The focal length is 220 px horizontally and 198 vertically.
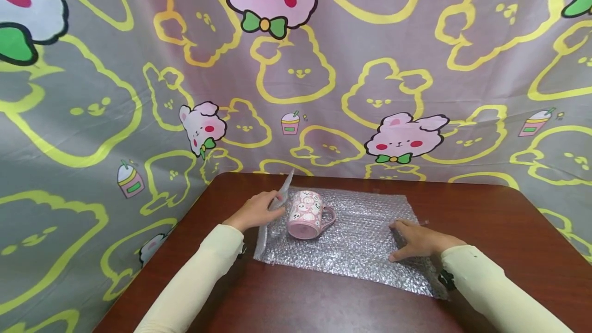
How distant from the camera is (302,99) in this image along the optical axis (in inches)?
22.61

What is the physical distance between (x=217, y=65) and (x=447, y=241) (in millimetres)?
676

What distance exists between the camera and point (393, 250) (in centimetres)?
52.2

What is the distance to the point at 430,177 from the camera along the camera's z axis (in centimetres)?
69.2

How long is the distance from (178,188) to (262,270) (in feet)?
1.071

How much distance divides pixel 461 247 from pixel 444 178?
0.381 metres

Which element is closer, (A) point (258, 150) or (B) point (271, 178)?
(A) point (258, 150)

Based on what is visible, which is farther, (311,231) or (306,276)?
(311,231)

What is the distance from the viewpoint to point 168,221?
23.62 inches

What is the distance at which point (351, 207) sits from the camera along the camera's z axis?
25.34 inches

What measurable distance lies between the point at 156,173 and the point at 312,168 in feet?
1.513

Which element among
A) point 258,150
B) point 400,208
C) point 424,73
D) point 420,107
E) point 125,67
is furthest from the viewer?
point 258,150

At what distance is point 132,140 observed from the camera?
0.428 meters

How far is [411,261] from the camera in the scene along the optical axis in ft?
1.631

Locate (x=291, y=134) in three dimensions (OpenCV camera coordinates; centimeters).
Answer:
(-1.4, -10.9, 66.3)

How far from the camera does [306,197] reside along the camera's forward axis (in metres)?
0.581

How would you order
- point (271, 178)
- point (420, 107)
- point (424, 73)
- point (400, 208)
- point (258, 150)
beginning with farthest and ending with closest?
point (271, 178) → point (258, 150) → point (400, 208) → point (420, 107) → point (424, 73)

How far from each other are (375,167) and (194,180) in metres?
0.578

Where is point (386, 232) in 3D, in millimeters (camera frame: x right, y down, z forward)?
(234, 191, 566)

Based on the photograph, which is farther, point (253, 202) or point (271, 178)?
point (271, 178)

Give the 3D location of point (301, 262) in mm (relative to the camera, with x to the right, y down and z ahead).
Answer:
(12, 252, 516)

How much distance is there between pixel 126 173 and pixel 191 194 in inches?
11.26

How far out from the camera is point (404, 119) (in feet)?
1.800
